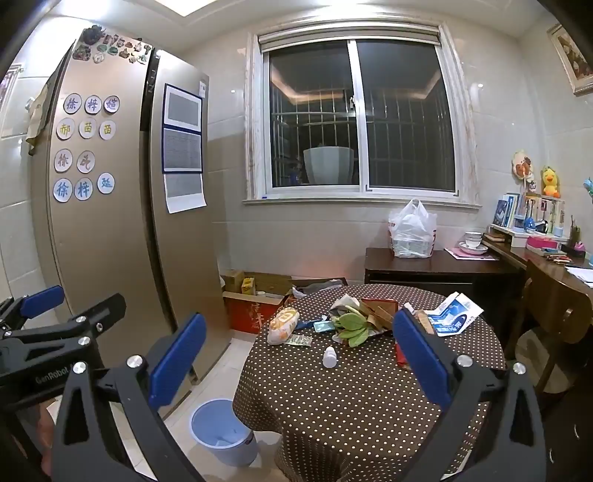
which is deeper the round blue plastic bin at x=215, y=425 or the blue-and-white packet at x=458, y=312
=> the round blue plastic bin
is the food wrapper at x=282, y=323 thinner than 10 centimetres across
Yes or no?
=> yes
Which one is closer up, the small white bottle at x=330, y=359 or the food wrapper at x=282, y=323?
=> the small white bottle
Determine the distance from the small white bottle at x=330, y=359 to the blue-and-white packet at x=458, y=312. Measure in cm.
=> around 34.5 centimetres
